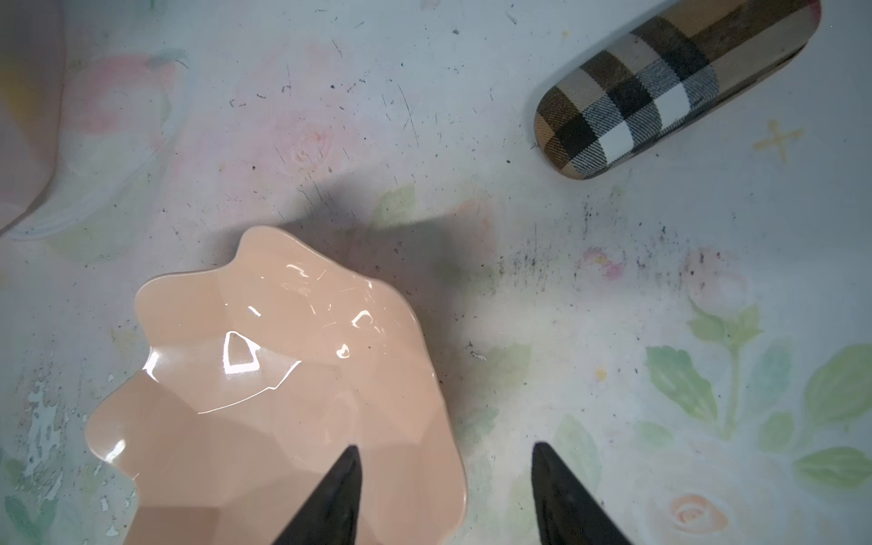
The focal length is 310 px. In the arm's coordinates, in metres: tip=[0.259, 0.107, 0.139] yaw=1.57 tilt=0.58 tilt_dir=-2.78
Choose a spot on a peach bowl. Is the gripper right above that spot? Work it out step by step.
Peach bowl: pixel (286, 371)
Spot straight below the gripper: (480, 370)
Gap right in the image: about -0.154 m
Gap up in the image: about -0.007 m
Image right, in the arm's axes = (cos(yaw), sin(yaw)) = (cos(1.57), sin(1.57)) = (0.001, 1.000)
Image up, in the arm's axes = (-sin(yaw), cos(yaw)) = (-1.000, 0.001)
Move = gap right * image right + gap up * image up = -0.154 * (0.001, 1.000) + (-0.007) * (-1.000, 0.001) = (0.007, -0.154) m
Goal = tip + move = (0.259, 0.107) + (0.007, -0.154) = (0.266, -0.047) m
Distance to move = sqrt(0.007^2 + (-0.154)^2) = 0.154 m
Lined up (within 0.02 m)? 0.154 >= 0.02, so no
